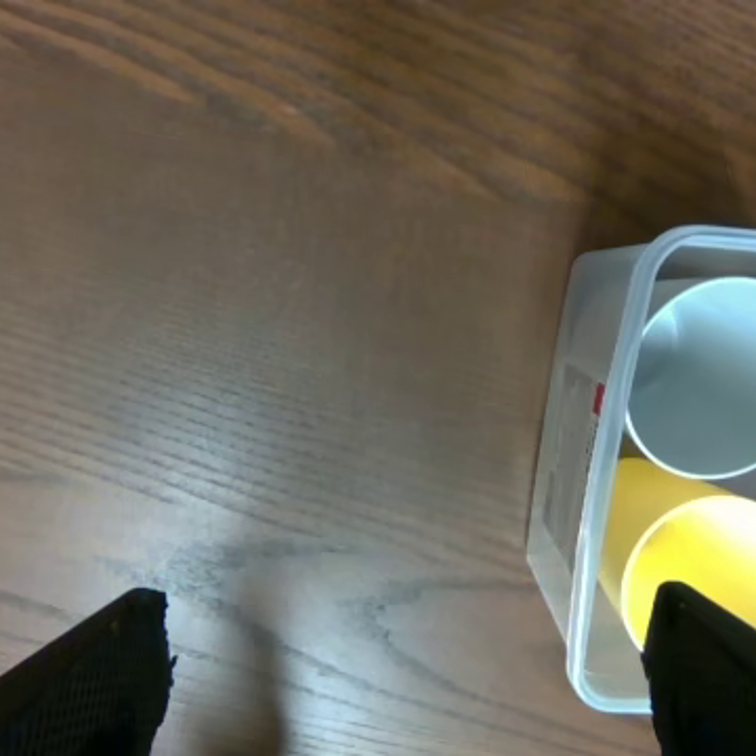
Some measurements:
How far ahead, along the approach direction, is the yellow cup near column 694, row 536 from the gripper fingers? about 14.7 cm
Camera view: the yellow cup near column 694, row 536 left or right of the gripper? right
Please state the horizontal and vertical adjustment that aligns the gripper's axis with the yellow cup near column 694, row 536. right: 12.1 cm; down: 10.5 cm
